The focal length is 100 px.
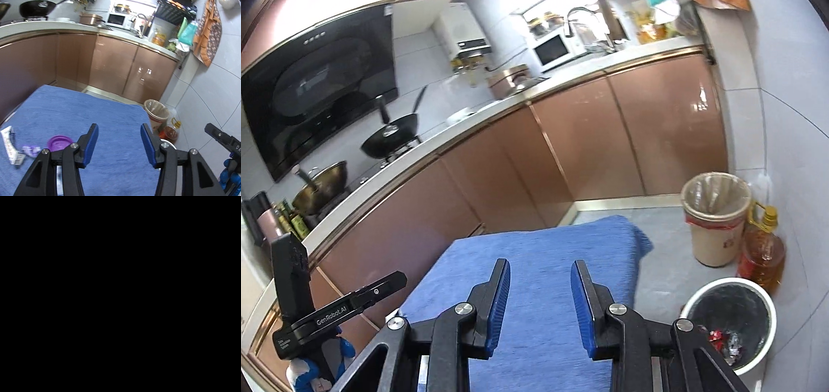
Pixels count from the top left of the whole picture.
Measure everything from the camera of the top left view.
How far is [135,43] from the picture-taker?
0.924 meters

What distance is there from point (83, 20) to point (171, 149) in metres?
1.577

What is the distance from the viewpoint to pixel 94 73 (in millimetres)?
1180

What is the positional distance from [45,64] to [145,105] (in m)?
0.837

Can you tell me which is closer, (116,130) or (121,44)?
(116,130)

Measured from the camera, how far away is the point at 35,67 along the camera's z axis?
1.218 ft

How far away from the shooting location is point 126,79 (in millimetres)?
1150

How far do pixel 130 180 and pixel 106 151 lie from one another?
4.64 inches

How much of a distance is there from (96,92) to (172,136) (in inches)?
40.35

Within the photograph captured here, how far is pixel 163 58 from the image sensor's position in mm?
946

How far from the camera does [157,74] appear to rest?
1.052 metres

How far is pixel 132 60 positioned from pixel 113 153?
3.084 ft

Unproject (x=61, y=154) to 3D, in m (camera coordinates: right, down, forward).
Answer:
(-0.050, 0.048, 0.067)

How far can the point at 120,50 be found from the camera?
99.1 cm

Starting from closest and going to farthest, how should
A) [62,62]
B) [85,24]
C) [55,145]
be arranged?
[55,145] < [62,62] < [85,24]

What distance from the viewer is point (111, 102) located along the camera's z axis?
1.639 ft

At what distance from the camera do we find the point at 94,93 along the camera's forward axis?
51.62 inches

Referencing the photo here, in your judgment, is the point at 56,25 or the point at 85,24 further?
the point at 85,24

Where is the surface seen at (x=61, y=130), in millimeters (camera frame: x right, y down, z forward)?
(-202, 110, 297)

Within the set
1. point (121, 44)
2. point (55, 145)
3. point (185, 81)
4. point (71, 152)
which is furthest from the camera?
point (121, 44)

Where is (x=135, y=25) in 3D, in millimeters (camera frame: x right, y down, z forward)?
(226, -1077, 1240)

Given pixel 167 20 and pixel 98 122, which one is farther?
pixel 167 20

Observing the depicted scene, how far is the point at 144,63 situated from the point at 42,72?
3.024 ft
